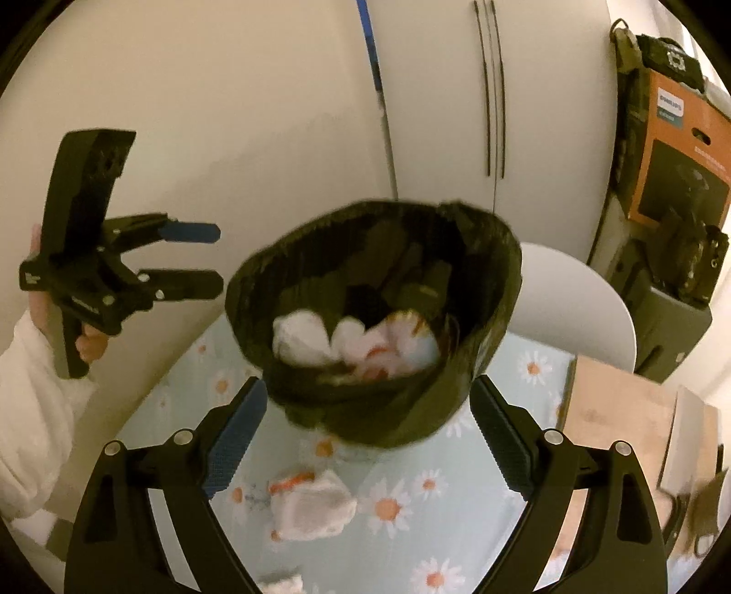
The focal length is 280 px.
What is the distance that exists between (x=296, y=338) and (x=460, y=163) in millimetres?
1125

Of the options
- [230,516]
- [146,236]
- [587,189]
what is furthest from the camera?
[587,189]

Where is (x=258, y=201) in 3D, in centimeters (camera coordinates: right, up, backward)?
(-22.7, 22.1, -54.9)

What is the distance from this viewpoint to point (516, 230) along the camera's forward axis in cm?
111.7

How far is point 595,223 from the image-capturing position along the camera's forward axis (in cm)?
85.0

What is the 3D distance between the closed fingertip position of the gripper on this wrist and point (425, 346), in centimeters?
11.3

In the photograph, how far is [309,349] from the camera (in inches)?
10.66

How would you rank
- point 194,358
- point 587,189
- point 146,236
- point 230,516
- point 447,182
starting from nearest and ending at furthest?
point 146,236 → point 230,516 → point 194,358 → point 587,189 → point 447,182

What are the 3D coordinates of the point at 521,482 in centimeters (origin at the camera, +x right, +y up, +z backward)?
(4.6, -5.2, -6.0)

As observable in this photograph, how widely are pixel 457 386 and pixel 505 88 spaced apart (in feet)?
3.662

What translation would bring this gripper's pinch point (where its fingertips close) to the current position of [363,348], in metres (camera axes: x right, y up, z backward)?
(-0.001, -0.002, -0.111)

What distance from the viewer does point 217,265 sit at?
20.06 inches

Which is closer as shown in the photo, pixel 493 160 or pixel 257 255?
pixel 257 255

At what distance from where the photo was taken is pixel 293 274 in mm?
320

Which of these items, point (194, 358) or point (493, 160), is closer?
point (194, 358)

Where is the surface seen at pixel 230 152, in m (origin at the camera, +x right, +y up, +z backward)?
(-0.264, 0.299, -0.451)

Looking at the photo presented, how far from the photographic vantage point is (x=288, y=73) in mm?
483

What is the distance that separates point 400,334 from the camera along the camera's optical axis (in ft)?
0.755

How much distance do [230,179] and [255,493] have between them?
21.21 inches

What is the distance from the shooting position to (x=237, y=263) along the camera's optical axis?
551mm

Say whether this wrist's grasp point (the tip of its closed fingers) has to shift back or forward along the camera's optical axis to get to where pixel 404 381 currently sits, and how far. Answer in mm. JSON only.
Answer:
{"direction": "forward", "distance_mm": 24}

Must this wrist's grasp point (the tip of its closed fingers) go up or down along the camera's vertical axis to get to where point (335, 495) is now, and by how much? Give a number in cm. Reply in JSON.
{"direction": "down", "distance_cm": 16.1}

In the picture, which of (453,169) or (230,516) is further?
(453,169)

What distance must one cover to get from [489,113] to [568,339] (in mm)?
952

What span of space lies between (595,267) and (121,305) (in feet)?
4.553

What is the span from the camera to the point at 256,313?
0.267m

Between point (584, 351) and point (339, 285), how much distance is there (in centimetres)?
37.5
